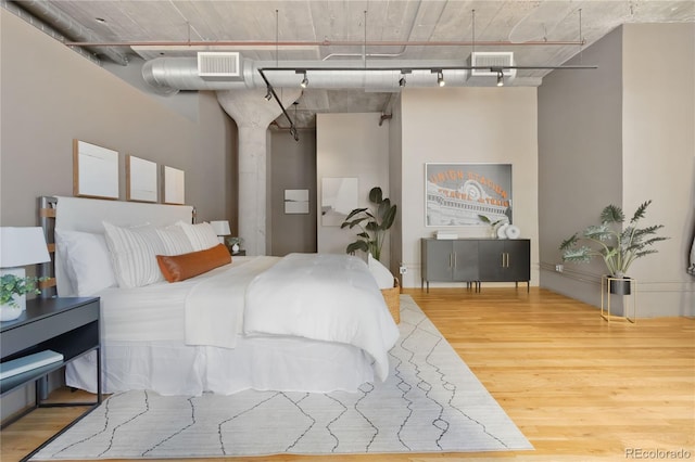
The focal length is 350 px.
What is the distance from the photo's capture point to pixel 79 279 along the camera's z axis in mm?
2297

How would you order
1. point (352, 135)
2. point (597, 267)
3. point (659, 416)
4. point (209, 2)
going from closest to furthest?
point (659, 416) → point (209, 2) → point (597, 267) → point (352, 135)

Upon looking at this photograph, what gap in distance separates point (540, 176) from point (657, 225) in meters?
1.93

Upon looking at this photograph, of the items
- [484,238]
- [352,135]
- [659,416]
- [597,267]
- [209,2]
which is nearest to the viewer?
[659,416]

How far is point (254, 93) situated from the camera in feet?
18.3

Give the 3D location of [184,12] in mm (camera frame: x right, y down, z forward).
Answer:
(-1693, -2266, 3598)

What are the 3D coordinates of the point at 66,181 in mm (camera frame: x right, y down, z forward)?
(-2071, -365, 2562)

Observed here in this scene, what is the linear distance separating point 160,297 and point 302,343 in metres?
0.98

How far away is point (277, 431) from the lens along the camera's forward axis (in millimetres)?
1861

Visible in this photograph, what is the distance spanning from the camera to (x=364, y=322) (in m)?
2.15

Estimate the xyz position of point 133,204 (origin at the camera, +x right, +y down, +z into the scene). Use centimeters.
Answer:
(-202, -25, 327)

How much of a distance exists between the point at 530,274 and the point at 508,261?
44cm

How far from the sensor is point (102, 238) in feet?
8.25

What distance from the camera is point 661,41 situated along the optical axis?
12.8 feet

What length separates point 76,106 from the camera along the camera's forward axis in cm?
264

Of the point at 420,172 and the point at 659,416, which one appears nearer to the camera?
the point at 659,416

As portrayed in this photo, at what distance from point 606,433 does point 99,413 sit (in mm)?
2832

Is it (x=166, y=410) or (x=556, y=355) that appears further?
(x=556, y=355)

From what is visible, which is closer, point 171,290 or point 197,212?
point 171,290

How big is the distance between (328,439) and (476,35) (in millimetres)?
4433

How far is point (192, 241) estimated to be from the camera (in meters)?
3.49

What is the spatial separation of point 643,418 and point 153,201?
436 cm

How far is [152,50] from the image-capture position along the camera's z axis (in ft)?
13.9
